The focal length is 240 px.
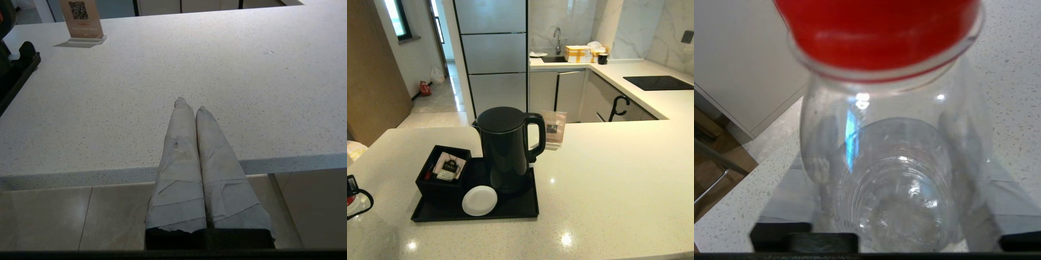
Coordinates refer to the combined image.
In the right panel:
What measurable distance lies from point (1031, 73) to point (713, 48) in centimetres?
122.7

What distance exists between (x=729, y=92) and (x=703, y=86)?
0.121 meters

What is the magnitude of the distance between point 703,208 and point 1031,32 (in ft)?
5.047

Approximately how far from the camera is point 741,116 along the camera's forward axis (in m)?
1.321

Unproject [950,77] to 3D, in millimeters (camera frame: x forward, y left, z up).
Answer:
(275, -97, 62)

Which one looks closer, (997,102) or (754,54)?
(997,102)

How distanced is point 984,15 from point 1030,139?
189 mm

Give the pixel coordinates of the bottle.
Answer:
(895, 173)

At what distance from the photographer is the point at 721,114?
1.488m

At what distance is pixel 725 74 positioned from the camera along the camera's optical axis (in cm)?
114.8

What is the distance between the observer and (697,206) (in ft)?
4.129

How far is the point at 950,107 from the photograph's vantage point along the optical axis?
0.253 m

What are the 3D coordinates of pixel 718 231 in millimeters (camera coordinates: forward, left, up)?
(231, 149, -102)

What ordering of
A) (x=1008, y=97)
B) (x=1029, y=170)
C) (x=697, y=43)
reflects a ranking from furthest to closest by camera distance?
(x=697, y=43) > (x=1008, y=97) > (x=1029, y=170)

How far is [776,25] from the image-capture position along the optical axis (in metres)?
1.198

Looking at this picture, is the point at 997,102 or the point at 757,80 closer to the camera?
the point at 997,102

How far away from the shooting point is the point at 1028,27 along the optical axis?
0.293 m

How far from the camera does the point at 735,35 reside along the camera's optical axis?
3.576 feet
